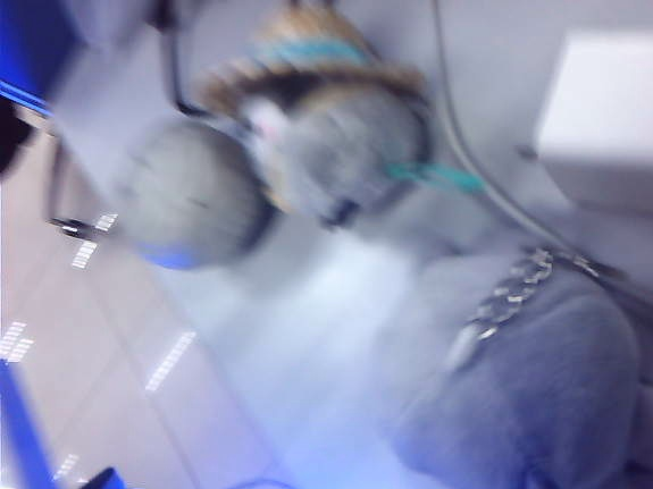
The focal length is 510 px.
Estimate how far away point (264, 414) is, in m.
0.203
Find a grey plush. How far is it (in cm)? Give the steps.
Position in the image: (536, 430)
Opposite edges: (452, 487), (625, 317)
Size in pixels = sqrt((625 - 452)^2 + (487 - 317)^2) = 243 px
True size ≈ 5.2 cm
Depth = focal length * true size / size in pixels = 510 * 5.2 / 243 = 10.9 cm
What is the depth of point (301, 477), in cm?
18.7
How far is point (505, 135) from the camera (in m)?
0.176
